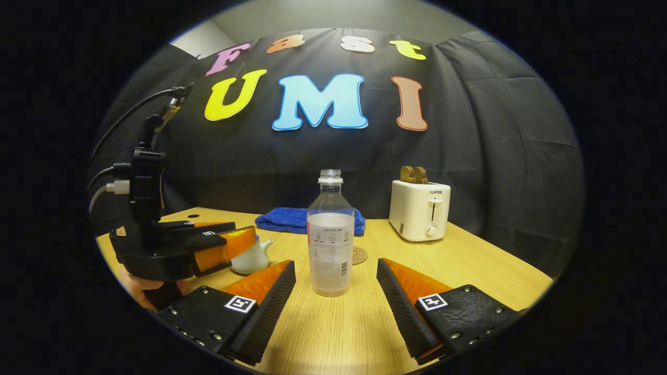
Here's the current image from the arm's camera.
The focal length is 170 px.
Can you measure the bottle seen at x=330, y=234 to the point at x=397, y=153?
Answer:
53.6 cm
Tell me the distance between the camera and the bottle seen at x=330, y=234.
Answer:
17.6 cm
If I drew a straight line from the point at x=281, y=114 to the point at x=230, y=283, how long would it be?
Answer:
65.2 cm
depth from camera for the point at x=281, y=114
Answer:
57.5 cm
Would you say the point at x=242, y=299 is behind the point at x=230, y=283, depth-wise, from the camera's view? Reply YES or NO.
Answer:
NO
Now find how far the point at x=242, y=299 is from the point at x=217, y=118.
Answer:
85.4 cm
